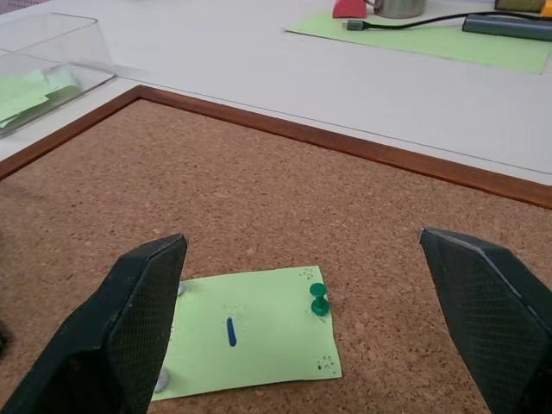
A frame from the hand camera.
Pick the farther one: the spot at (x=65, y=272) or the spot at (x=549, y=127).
The spot at (x=549, y=127)

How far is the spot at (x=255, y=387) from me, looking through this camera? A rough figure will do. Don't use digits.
Twelve centimetres

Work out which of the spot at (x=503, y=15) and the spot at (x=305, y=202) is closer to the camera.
The spot at (x=305, y=202)

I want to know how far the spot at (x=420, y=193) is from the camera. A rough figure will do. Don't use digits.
Nineteen centimetres

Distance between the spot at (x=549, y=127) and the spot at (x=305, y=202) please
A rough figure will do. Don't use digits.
Twenty centimetres

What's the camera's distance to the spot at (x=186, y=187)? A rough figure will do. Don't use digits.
Twenty-one centimetres

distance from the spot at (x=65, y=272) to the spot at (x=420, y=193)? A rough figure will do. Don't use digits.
Nineteen centimetres

